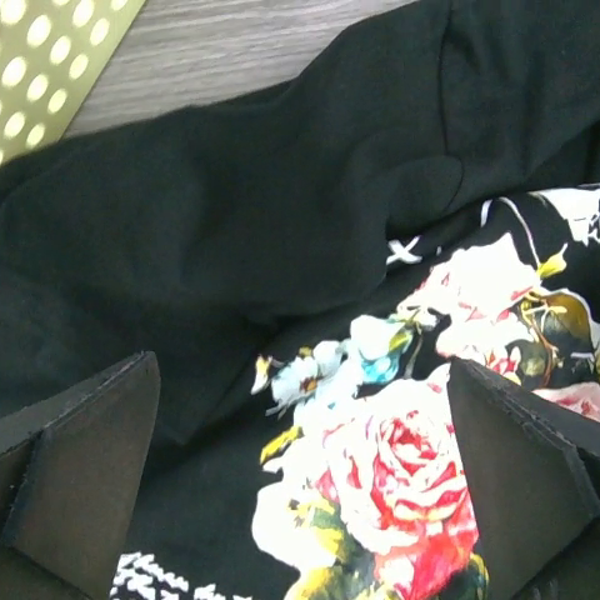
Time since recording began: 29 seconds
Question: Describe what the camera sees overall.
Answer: Black fabric, partly plain and partly printed with flowers, lies bunched up on a grey wood-grain surface. Two dark gripper fingers reach in from the left and right edges. A yellowish-green object with rows of pale oval spots or holes is in the top left corner.

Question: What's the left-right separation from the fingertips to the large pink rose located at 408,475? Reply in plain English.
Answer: To be in line with the large pink rose located at 408,475, the fingertips should slide 4.3 cm right.

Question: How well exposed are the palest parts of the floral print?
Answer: Overexposed and washed out

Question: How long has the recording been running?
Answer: 29 seconds

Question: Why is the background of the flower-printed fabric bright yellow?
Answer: The background of the floral fabric is black, not yellow.

